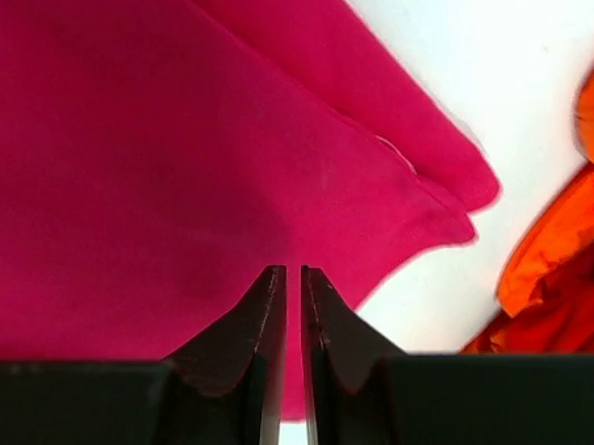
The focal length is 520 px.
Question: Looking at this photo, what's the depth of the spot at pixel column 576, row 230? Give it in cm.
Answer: 34.0 cm

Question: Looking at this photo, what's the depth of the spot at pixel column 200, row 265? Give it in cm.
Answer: 16.9 cm

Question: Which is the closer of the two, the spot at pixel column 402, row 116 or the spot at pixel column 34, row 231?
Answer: the spot at pixel column 34, row 231

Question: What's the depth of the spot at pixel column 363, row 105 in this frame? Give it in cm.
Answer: 15.7 cm

